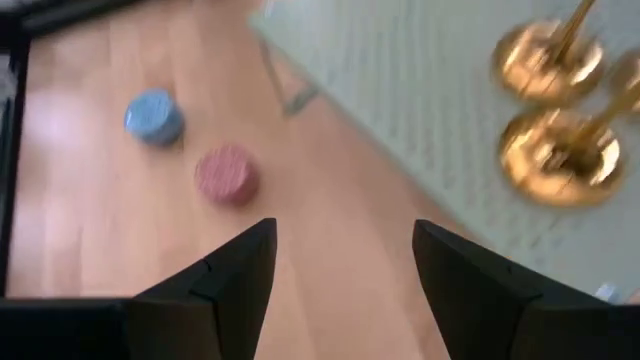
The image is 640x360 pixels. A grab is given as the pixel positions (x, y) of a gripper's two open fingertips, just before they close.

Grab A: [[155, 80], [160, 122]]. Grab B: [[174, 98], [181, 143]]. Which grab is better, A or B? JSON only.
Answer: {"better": "B", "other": "finger_hits_object"}

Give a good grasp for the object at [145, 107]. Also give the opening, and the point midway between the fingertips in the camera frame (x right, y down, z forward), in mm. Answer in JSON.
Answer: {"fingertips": [[138, 149], [186, 102]], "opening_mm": 83, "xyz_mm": [-197, -69, 409]}

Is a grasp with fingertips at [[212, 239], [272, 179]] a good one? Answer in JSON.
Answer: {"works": false, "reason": "slips"}

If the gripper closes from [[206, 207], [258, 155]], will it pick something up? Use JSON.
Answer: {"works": true}

